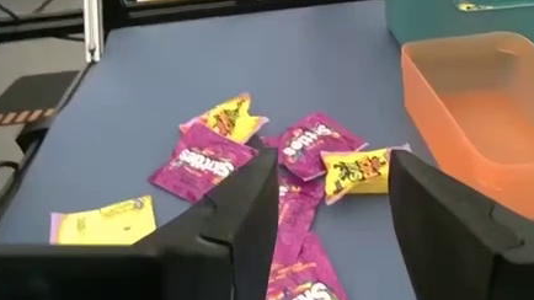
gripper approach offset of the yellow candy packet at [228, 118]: 26.8 cm
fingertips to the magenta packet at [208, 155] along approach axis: 22.2 cm
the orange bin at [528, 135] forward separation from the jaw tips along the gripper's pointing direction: 23.9 cm
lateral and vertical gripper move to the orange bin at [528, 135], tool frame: right by 20.2 cm, then down by 11.2 cm
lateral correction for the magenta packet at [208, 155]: left
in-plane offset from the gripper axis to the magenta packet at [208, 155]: left by 9.4 cm, then down by 12.3 cm
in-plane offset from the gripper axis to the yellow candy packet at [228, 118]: left by 8.3 cm, then down by 10.7 cm
